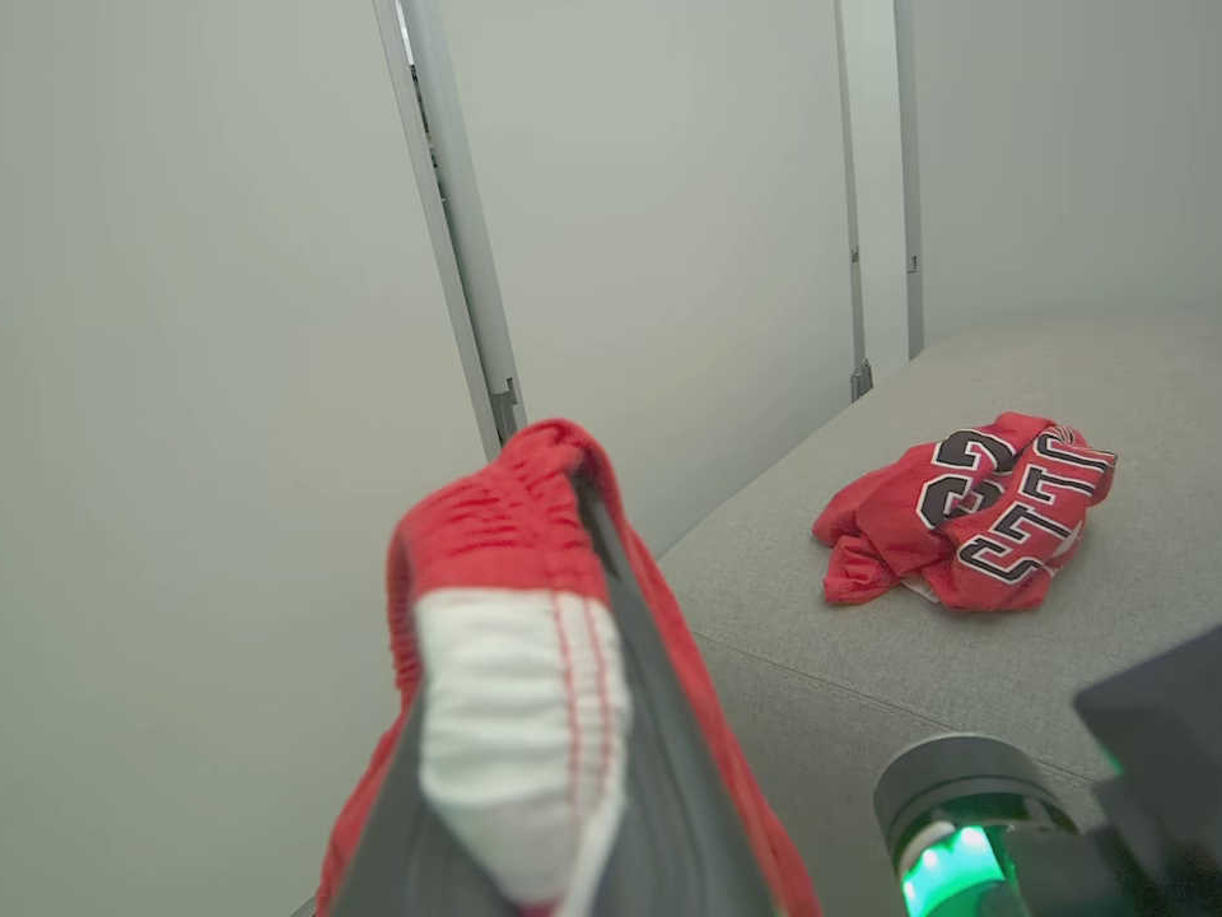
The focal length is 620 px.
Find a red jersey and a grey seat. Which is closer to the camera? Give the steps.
Red jersey: pixel (970, 511), depth ≈ 42.6 cm
Grey seat: pixel (1150, 597), depth ≈ 38.6 cm
Depths: 38.6 < 42.6
Closer: grey seat
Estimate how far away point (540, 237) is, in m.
0.77
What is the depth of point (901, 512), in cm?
44.0
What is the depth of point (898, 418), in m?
0.74
